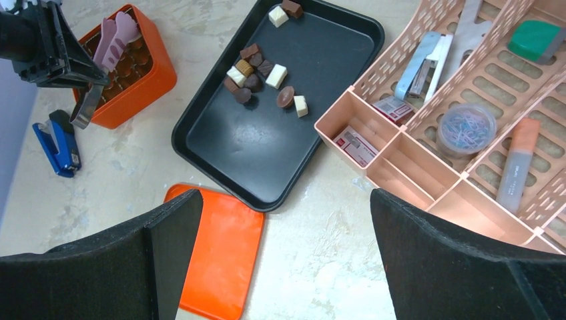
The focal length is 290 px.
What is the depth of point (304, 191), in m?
0.44
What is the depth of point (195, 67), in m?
0.55
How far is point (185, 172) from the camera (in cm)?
50.8
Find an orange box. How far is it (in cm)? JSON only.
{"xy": [134, 97], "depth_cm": 52.9}
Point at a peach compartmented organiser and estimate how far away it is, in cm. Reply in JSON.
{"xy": [484, 76], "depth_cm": 39.3}
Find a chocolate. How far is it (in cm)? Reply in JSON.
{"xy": [286, 96], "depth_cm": 45.9}
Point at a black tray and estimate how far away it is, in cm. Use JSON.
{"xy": [250, 145], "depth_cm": 48.1}
